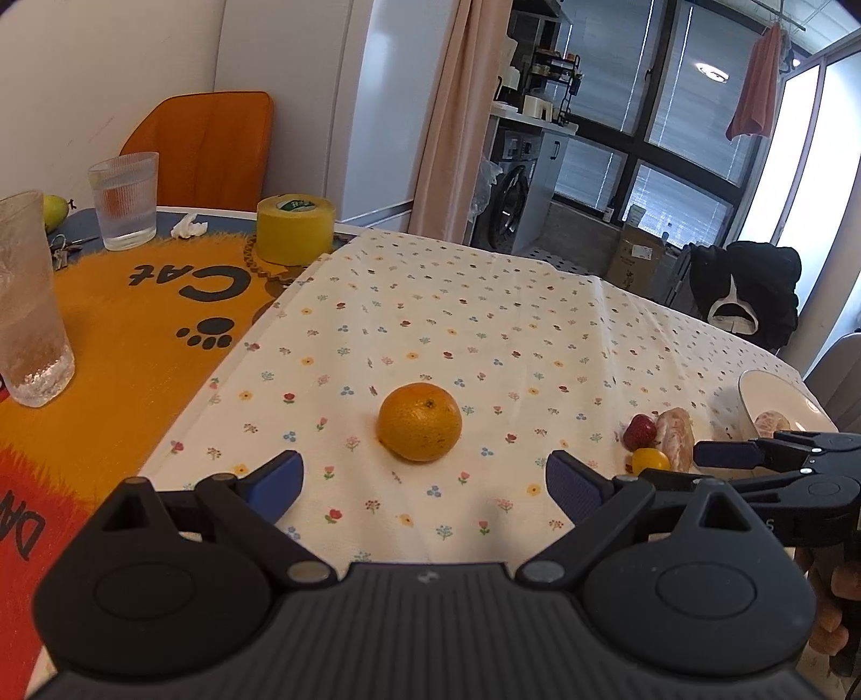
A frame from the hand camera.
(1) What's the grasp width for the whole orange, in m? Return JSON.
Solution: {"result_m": 0.042}
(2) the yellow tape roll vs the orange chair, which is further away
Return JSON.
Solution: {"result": "orange chair"}
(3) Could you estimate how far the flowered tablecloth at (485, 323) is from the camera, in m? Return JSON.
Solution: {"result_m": 0.336}
